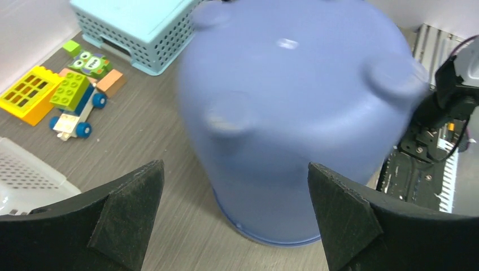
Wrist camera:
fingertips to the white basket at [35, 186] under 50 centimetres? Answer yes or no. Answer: Yes
